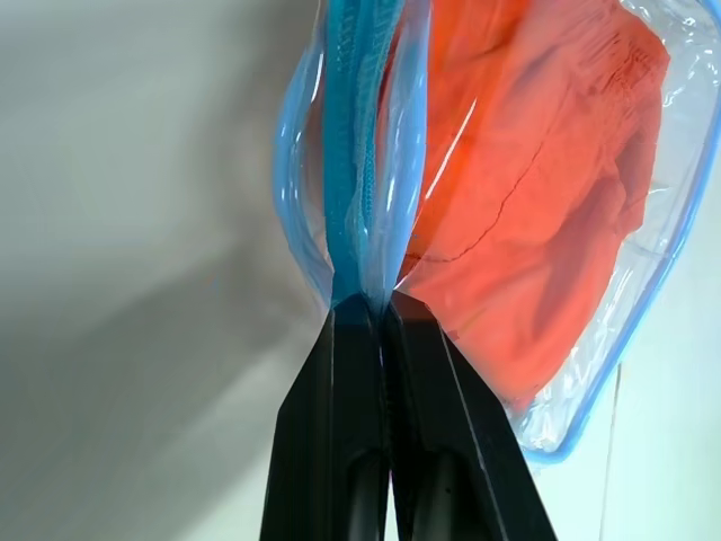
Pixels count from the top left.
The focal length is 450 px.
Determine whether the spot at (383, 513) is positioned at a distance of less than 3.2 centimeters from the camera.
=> No.
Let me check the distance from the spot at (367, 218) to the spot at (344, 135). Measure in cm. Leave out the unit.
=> 1.7
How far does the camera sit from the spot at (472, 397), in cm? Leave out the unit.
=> 6.6
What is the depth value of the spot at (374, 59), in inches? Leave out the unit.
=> 3.3
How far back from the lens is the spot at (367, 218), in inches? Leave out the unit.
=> 3.5
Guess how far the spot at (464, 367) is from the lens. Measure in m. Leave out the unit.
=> 0.070
